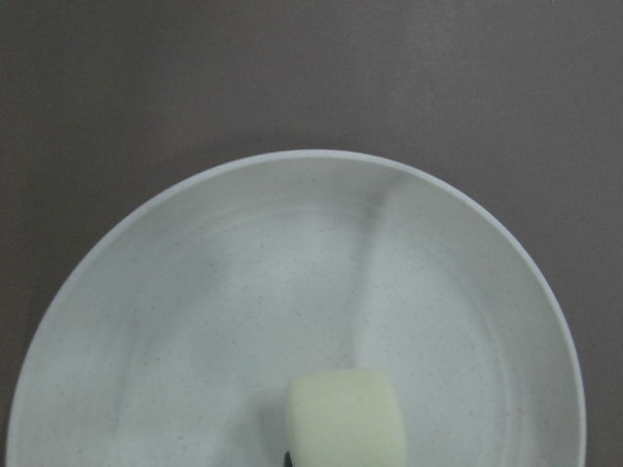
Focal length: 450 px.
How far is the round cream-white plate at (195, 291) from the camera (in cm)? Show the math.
Physical size ≈ 19.5 cm
Edges: (49, 308), (560, 308)
Size in pixels = 560 - 49 = 511 px
Distance = focal length × physical size / size in pixels = 450 × 19.5 / 511 = 17.2 cm
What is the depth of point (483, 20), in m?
0.21
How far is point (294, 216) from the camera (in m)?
0.18
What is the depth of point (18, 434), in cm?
15.3
